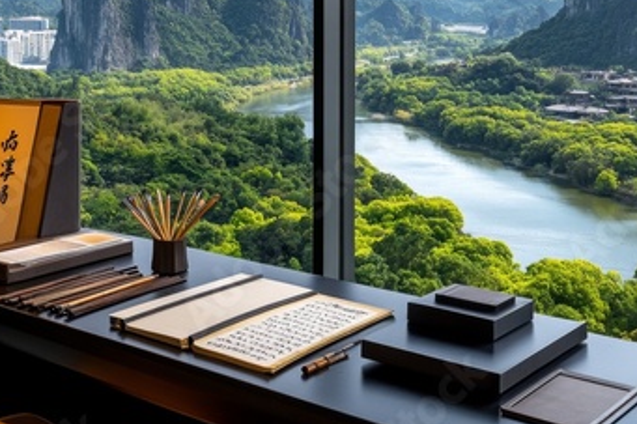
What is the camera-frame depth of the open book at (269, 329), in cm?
119.3
